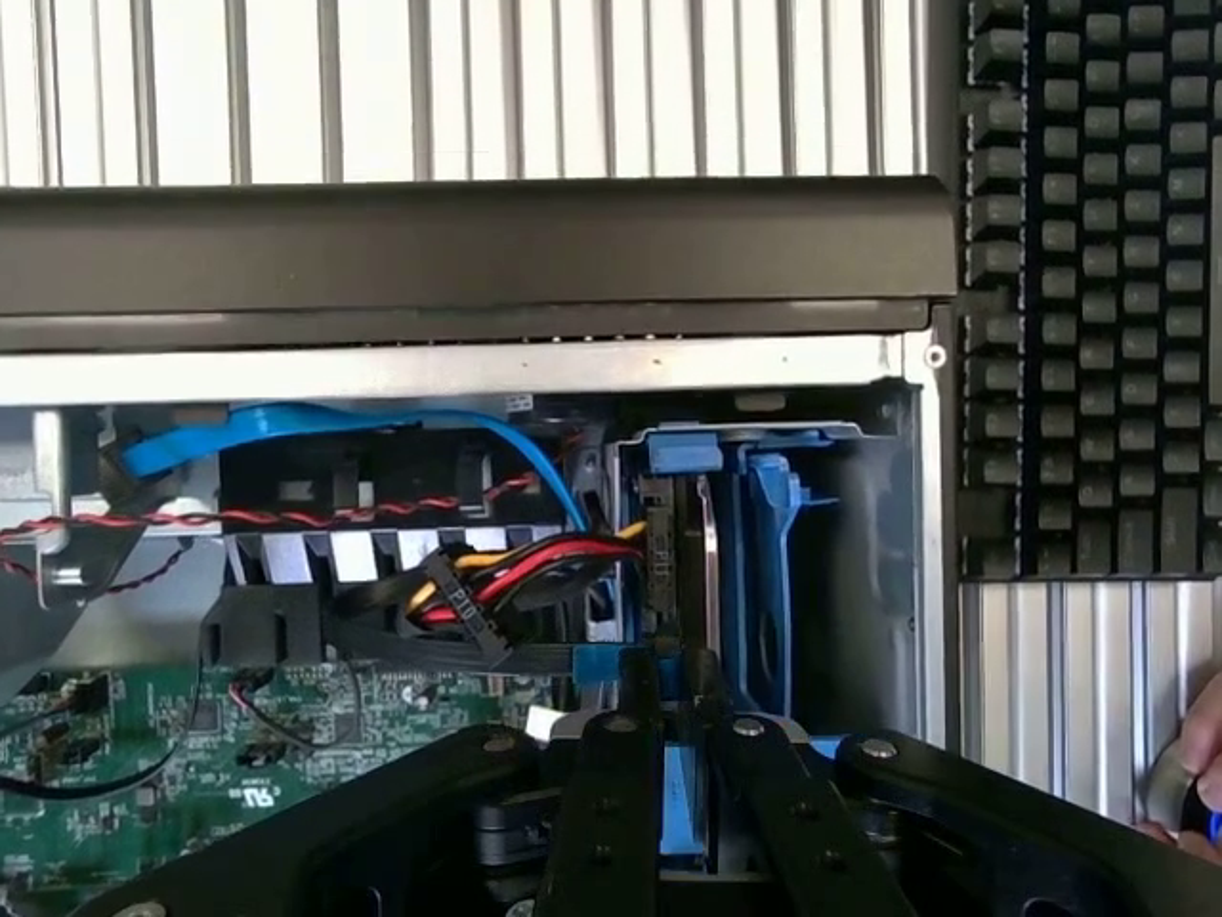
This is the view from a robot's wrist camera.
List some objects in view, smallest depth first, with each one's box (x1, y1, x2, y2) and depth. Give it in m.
- blue flat cable: [124, 403, 588, 531]; 0.178 m
- black power cable connector: [231, 667, 275, 695]; 0.303 m
- black power cable connector: [67, 674, 111, 714]; 0.305 m
- black keyboard: [960, 0, 1222, 579]; 0.310 m
- green circuit board: [0, 665, 550, 917]; 0.311 m

